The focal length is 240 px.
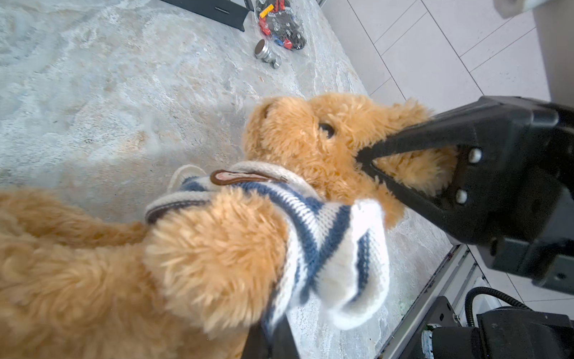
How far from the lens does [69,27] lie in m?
0.240

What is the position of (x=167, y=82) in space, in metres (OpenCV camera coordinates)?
(-0.148, -0.110, 0.285)

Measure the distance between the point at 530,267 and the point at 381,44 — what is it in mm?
657

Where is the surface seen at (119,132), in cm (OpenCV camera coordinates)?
(-16.8, -4.4, 22.8)

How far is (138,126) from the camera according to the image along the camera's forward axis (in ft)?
0.794

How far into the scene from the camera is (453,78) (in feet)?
1.853

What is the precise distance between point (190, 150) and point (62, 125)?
113mm

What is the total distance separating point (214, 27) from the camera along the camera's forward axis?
378 mm

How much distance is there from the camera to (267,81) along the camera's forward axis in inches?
15.85

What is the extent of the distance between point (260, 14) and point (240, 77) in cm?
16.6

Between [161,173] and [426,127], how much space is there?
9.01 inches

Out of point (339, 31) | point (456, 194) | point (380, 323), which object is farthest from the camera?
point (339, 31)

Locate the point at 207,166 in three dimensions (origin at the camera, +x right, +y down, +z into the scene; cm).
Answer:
(-9.4, -1.3, 27.3)

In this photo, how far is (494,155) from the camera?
0.122m

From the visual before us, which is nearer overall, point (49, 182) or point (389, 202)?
point (389, 202)

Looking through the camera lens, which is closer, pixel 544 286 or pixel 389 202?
pixel 544 286

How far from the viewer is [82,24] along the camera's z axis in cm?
25.1

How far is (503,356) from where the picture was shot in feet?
0.917

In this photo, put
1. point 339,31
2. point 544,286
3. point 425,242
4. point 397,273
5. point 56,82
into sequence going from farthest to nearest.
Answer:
point 339,31 > point 425,242 > point 397,273 > point 56,82 > point 544,286

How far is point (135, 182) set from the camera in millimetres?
219

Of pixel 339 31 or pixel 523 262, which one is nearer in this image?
pixel 523 262

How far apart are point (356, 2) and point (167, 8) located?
533 millimetres

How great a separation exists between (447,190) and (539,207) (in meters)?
0.039
